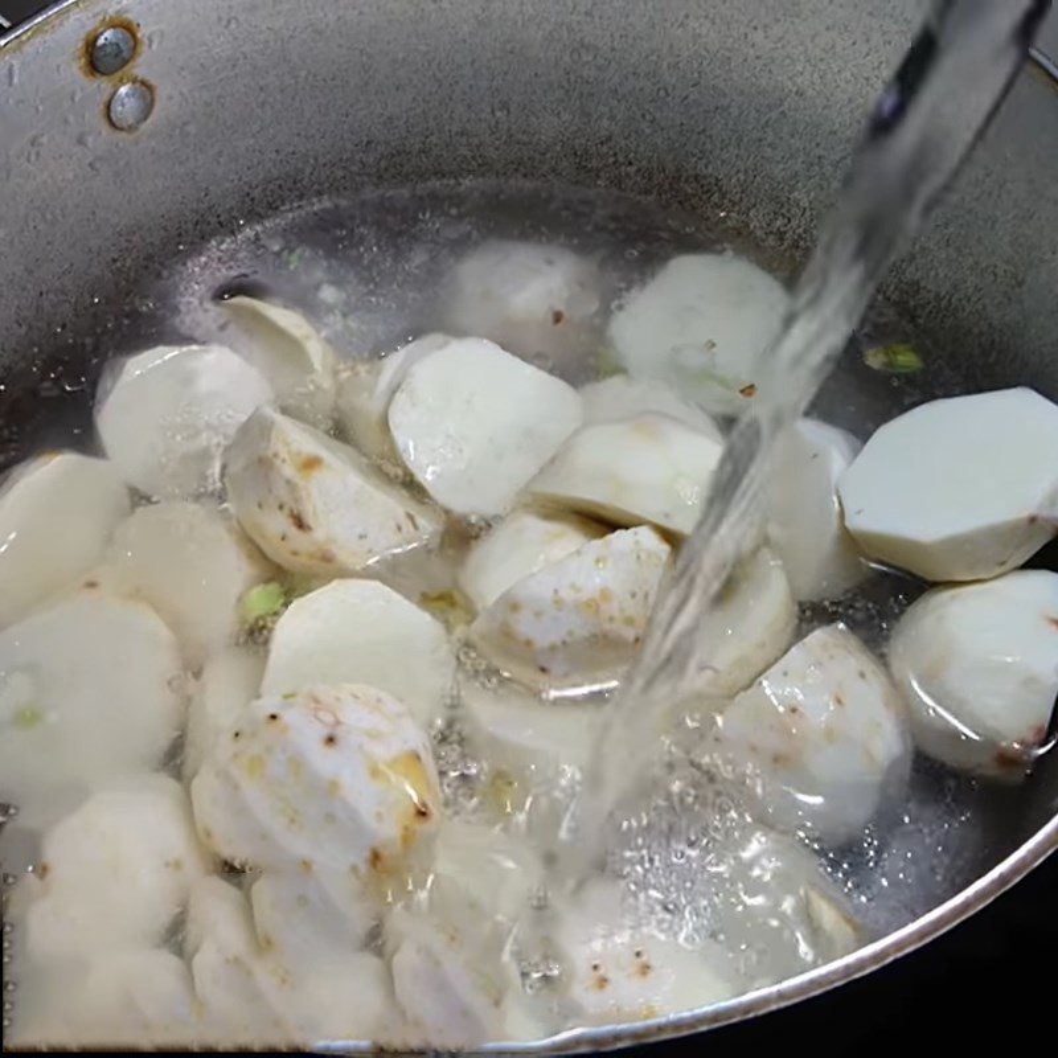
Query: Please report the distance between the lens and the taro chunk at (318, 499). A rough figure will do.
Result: 554mm
